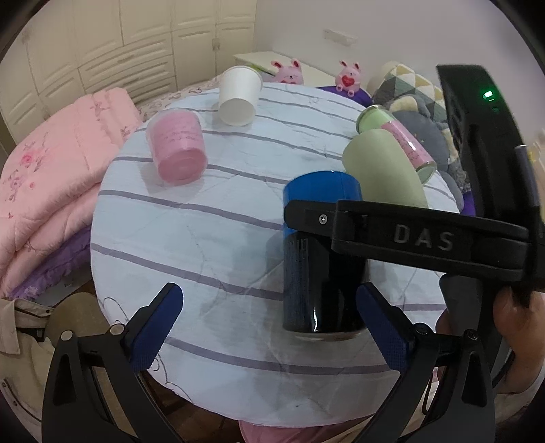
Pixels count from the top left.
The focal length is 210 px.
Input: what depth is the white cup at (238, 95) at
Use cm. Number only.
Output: 24.3
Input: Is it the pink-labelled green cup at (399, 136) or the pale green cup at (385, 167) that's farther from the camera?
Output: pink-labelled green cup
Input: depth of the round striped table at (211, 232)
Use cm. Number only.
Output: 19.2
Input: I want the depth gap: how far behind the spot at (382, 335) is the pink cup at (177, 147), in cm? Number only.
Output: 10.8
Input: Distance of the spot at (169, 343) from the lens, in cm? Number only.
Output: 13.4
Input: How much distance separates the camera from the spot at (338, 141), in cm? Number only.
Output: 29.2
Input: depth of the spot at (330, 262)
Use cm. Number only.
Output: 11.7
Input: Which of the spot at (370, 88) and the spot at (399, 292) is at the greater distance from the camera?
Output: spot at (370, 88)
